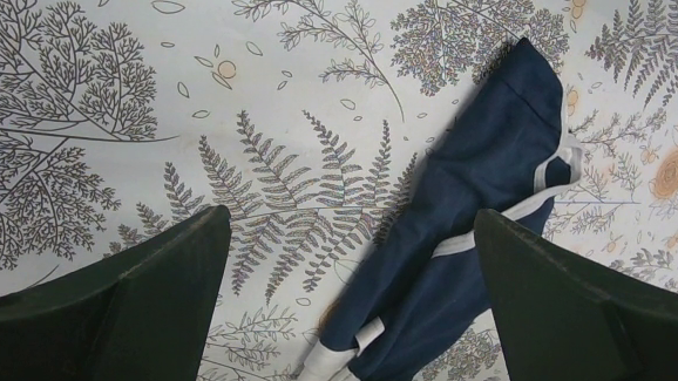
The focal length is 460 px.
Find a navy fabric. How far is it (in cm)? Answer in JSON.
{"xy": [426, 299], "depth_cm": 26.1}
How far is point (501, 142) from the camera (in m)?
0.247
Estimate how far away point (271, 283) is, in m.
0.234
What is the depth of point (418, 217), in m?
0.245
